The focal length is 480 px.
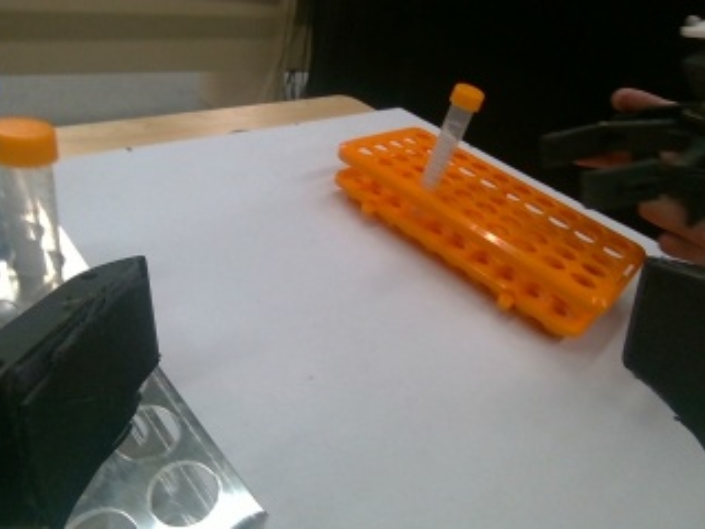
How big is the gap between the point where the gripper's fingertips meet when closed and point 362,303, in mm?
220

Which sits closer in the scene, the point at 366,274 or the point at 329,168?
the point at 366,274

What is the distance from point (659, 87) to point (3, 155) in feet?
3.708

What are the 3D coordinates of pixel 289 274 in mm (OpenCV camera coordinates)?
(-44, 7, 336)

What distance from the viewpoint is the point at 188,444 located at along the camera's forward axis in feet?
0.476

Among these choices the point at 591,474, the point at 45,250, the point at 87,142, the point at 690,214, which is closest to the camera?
the point at 45,250

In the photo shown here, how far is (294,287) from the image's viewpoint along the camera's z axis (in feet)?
1.071

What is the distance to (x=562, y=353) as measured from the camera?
13.32 inches

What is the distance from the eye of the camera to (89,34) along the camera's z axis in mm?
1371

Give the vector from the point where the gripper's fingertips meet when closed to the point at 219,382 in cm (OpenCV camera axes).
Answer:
(-7.7, 6.0, 13.9)

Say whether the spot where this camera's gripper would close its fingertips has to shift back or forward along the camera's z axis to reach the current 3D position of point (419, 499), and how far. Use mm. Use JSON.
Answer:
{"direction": "forward", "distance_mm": 115}

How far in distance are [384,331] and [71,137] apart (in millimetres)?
368

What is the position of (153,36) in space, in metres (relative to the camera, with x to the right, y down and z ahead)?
(-0.637, -0.728, 1.500)

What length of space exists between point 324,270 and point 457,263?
0.338 ft

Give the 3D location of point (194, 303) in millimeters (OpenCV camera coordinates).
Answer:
(-97, 24, 292)

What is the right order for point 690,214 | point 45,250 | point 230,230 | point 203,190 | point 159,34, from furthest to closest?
1. point 159,34
2. point 203,190
3. point 230,230
4. point 690,214
5. point 45,250

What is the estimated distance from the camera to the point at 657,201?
11.93 inches

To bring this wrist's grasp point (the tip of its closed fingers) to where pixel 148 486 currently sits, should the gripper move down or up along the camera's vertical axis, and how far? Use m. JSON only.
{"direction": "down", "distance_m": 0.060}

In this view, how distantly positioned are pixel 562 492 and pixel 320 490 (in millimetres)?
128

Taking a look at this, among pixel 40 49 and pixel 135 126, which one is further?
pixel 40 49

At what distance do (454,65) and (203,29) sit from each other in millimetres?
873

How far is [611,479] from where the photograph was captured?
0.263 m

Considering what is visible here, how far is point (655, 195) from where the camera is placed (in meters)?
0.270

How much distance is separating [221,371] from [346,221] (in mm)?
190

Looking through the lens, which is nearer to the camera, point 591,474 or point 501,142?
point 591,474

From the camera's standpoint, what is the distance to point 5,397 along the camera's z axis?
5.4 cm

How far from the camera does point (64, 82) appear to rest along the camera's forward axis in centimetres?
193.2
